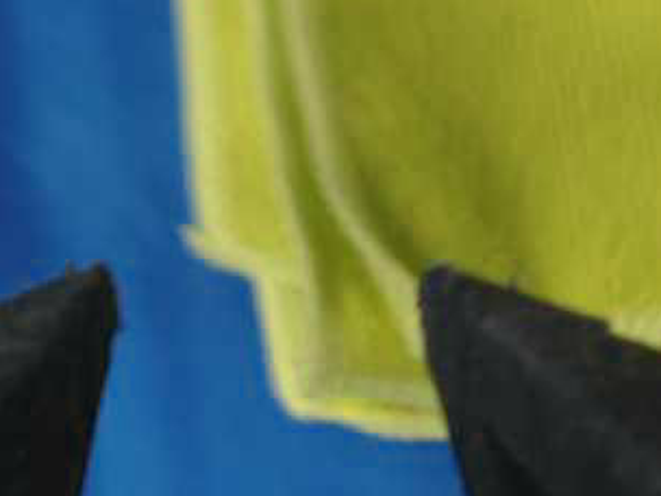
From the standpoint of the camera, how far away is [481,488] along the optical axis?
0.138 metres

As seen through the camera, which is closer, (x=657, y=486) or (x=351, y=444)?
(x=657, y=486)

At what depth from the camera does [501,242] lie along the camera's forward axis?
22.4cm

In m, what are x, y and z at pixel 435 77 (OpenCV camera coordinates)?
(0.017, -0.027, 0.227)

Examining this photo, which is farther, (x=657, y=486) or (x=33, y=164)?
(x=33, y=164)

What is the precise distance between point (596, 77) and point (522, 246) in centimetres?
3.0

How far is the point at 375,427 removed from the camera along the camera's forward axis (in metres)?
0.225

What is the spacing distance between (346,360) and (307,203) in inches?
0.99

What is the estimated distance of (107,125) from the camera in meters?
0.234

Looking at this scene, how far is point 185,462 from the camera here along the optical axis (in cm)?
23.0

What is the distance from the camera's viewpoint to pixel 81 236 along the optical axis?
0.765 ft

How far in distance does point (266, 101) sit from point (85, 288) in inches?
3.56

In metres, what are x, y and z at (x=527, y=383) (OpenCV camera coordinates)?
(0.017, 0.011, 0.121)

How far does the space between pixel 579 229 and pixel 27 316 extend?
118mm

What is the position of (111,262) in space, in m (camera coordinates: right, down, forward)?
(-0.036, 0.002, 0.233)

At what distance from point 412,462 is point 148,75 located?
0.077 meters

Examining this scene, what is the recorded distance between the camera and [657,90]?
0.228 m

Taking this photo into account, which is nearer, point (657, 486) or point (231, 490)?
point (657, 486)

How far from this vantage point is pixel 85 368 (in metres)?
0.143

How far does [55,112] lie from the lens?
23.5cm

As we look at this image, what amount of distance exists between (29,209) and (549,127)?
86 millimetres
